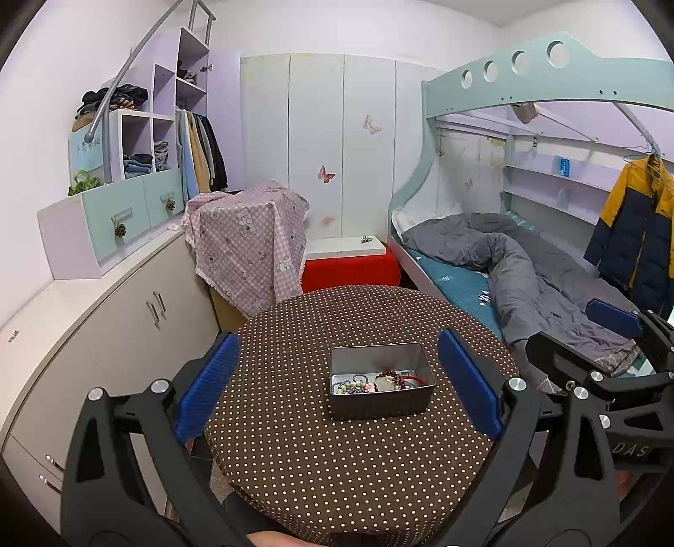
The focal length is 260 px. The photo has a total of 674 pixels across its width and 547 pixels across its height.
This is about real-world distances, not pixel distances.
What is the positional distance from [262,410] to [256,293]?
98.9 centimetres

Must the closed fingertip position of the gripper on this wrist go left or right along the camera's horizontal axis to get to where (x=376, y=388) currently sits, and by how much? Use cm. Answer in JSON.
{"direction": "right", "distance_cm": 5.9}

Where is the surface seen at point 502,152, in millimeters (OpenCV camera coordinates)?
(1464, -963, 1839)

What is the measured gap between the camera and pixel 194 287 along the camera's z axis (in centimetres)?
115.1

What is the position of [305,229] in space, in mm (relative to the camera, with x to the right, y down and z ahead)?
(-247, -231, 1948)

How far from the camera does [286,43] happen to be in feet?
4.48

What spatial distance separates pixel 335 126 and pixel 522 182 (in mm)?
1590

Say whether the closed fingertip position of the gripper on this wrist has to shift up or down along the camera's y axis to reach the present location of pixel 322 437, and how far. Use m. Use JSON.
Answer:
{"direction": "down", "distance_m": 0.206}

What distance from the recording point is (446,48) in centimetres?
145.9

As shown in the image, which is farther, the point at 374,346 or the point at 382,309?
the point at 382,309

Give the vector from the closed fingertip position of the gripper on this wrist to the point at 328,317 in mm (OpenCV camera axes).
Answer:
(-21, 89, 429)

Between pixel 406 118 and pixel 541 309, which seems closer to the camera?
pixel 541 309

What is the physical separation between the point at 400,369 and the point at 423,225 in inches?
58.69

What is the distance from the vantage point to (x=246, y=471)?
0.23 metres

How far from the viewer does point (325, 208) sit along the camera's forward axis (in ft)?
6.26

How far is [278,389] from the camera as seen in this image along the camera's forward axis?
0.37 meters

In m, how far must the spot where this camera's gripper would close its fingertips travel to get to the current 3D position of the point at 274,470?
0.27

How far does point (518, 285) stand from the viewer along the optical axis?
85.5 centimetres

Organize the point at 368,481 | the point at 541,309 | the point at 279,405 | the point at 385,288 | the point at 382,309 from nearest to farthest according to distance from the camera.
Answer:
1. the point at 368,481
2. the point at 279,405
3. the point at 382,309
4. the point at 385,288
5. the point at 541,309

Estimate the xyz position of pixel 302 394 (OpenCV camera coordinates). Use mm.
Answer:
(-57, 209, 367)

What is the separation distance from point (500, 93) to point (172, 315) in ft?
5.79

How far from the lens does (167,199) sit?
103.4cm

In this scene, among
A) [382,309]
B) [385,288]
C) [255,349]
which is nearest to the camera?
[255,349]

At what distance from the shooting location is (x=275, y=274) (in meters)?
1.20

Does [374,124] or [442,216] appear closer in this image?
[374,124]

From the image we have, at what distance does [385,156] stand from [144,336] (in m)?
1.82

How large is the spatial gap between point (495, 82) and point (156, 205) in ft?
5.52
